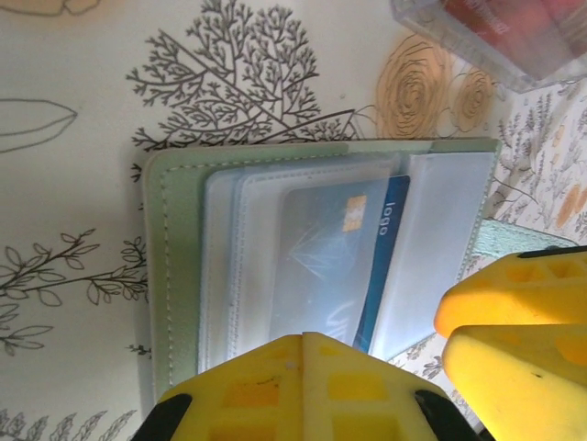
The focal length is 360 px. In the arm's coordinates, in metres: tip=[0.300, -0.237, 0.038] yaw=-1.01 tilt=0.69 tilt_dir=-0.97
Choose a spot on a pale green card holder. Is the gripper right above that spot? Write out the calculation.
Pale green card holder: pixel (176, 175)
Spot straight below the gripper: (269, 322)
Gap right in the picture ~ -0.019 m
Gap up in the picture ~ 0.049 m
Picture right, in the arm's axes = (cos(yaw), sin(yaw)) = (cos(-1.01), sin(-1.01)) = (0.532, -0.847)
Picture up, in the arm's axes = (-sin(yaw), cos(yaw)) = (0.847, 0.532)
Move = gap right * picture right + gap up * picture up = -0.019 * (0.532, -0.847) + 0.049 * (0.847, 0.532) = (0.031, 0.042) m
Goal = tip + move = (0.300, -0.237) + (0.031, 0.042) = (0.331, -0.195) m
Distance to move = sqrt(0.031**2 + 0.042**2) = 0.052 m
Lined up (within 0.02 m)? 0.052 >= 0.02, so no
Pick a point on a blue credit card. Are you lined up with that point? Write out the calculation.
Blue credit card: pixel (398, 186)
Spot straight below the gripper: (269, 322)
Gap right in the picture ~ 0.052 m
Gap up in the picture ~ 0.031 m
Picture right, in the arm's axes = (cos(yaw), sin(yaw)) = (cos(-1.01), sin(-1.01)) = (0.532, -0.847)
Picture up, in the arm's axes = (-sin(yaw), cos(yaw)) = (0.847, 0.532)
Move = gap right * picture right + gap up * picture up = 0.052 * (0.532, -0.847) + 0.031 * (0.847, 0.532) = (0.054, -0.028) m
Goal = tip + move = (0.300, -0.237) + (0.054, -0.028) = (0.354, -0.265) m
Distance to move = sqrt(0.054**2 + (-0.028)**2) = 0.061 m
Lined up (within 0.02 m)? 0.061 >= 0.02, so no
